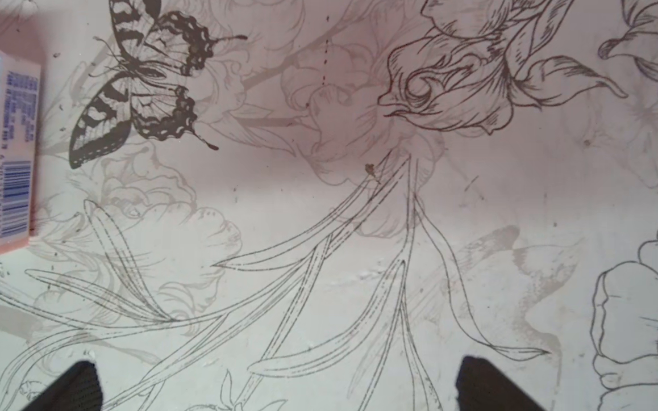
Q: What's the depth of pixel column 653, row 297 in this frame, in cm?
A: 17.4
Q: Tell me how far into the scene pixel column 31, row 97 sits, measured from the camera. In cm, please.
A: 14.3
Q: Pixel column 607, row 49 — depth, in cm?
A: 16.1
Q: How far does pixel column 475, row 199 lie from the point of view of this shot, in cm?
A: 16.6
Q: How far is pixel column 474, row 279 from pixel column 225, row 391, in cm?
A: 11.6
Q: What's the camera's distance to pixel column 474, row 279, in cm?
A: 17.0
